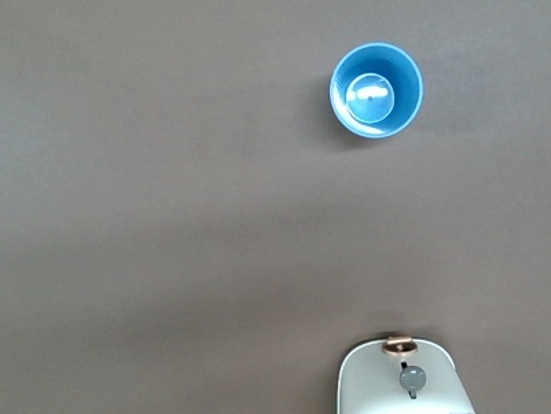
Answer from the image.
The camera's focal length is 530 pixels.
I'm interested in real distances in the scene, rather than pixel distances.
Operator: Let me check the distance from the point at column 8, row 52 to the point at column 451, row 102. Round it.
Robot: 49 cm
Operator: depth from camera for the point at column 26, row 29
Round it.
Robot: 61 cm
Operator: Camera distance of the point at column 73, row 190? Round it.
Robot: 63 cm
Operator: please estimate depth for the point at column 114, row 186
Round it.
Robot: 63 cm
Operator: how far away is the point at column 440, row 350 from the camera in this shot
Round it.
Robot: 59 cm
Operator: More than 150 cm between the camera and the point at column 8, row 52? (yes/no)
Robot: no
